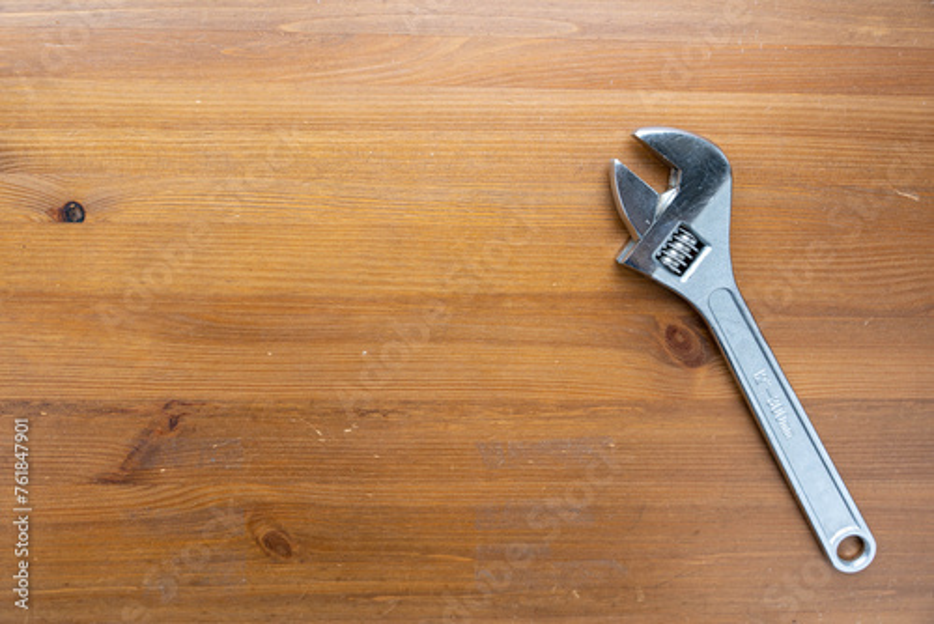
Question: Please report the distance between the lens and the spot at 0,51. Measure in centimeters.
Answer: 51 centimeters

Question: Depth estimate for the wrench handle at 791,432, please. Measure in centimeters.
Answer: 53 centimeters

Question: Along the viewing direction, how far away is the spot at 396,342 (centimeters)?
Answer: 52 centimeters

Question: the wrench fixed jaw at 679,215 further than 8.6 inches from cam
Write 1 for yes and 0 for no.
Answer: 1

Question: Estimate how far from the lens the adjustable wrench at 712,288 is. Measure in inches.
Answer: 21 inches

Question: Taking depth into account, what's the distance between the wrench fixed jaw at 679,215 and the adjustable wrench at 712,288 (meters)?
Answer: 0.05 meters

